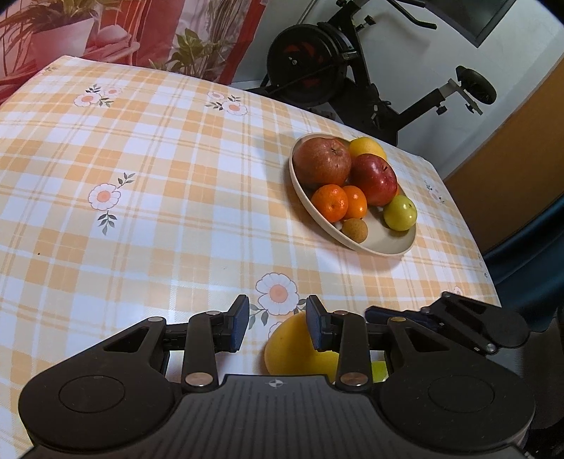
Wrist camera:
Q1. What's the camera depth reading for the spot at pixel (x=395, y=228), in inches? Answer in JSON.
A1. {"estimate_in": 12.6}

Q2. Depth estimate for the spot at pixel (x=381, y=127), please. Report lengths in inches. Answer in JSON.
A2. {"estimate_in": 42.9}

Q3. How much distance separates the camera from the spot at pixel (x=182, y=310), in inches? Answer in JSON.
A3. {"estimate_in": 7.1}

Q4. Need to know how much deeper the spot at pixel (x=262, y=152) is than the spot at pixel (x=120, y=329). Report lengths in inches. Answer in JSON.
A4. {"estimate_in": 6.3}

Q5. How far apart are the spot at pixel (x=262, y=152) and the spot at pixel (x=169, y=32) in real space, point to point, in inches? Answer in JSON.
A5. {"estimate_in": 21.1}

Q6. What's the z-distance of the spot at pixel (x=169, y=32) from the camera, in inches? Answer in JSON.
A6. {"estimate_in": 19.3}

